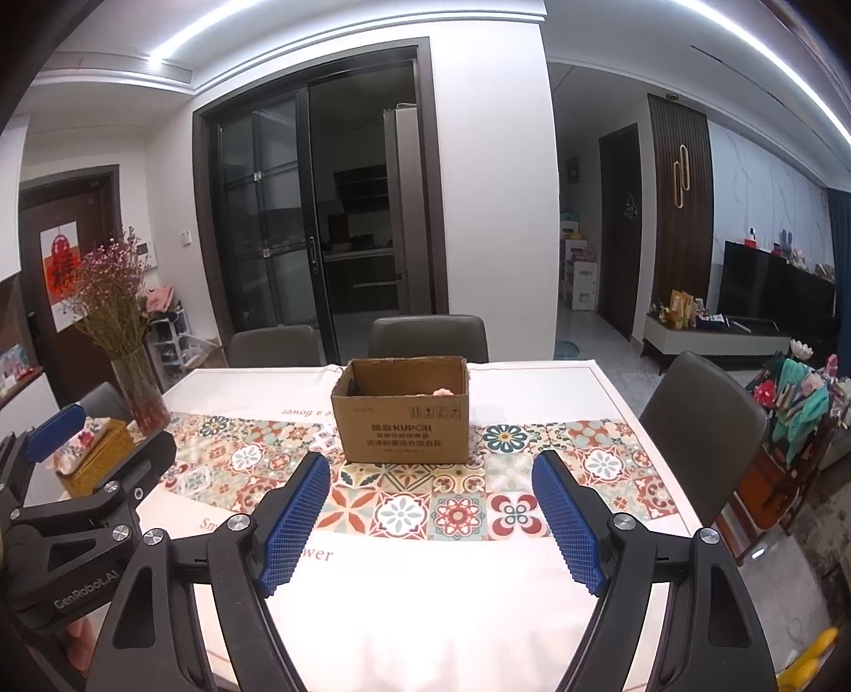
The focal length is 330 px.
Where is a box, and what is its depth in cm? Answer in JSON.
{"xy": [388, 414], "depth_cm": 53.8}
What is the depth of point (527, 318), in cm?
170.8
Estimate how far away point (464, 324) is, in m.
1.000
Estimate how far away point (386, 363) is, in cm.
65.9
